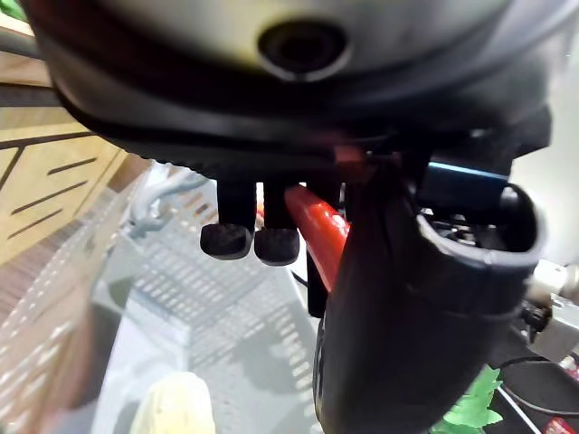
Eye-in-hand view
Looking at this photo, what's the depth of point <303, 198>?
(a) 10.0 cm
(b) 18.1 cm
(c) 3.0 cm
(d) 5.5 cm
(a) 10.0 cm
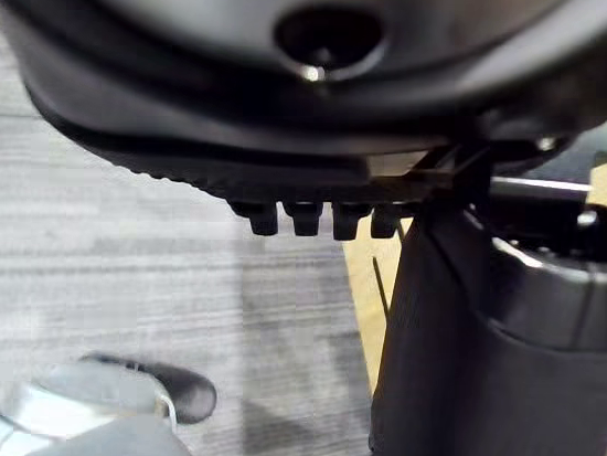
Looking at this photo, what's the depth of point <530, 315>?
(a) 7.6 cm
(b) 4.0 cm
(b) 4.0 cm
